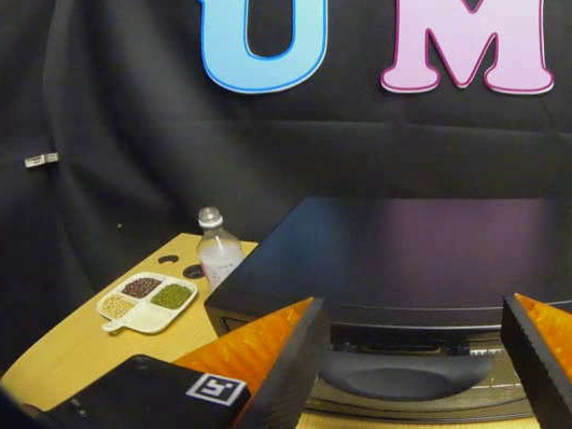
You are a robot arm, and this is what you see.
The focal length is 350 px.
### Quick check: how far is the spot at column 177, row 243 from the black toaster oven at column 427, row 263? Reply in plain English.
The estimated distance from the black toaster oven at column 427, row 263 to the spot at column 177, row 243 is 606 millimeters.

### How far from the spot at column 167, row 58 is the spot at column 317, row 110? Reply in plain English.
The direct distance between the spot at column 317, row 110 and the spot at column 167, row 58 works out to 382 millimeters.

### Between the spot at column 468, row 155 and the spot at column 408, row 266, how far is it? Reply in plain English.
As the crow flies, the spot at column 408, row 266 to the spot at column 468, row 155 is 493 millimeters.

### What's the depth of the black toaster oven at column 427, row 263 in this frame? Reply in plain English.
The z-distance from the camera to the black toaster oven at column 427, row 263 is 248 millimeters.

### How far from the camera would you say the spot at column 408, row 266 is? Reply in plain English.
From the lens, the spot at column 408, row 266 is about 248 millimeters away.

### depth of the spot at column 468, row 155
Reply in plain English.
As far as I can tell, the spot at column 468, row 155 is 622 millimeters from the camera.

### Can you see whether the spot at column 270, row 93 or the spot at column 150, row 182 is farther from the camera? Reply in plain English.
Seen from the camera, of the spot at column 270, row 93 and the spot at column 150, row 182 the further one is the spot at column 150, row 182.

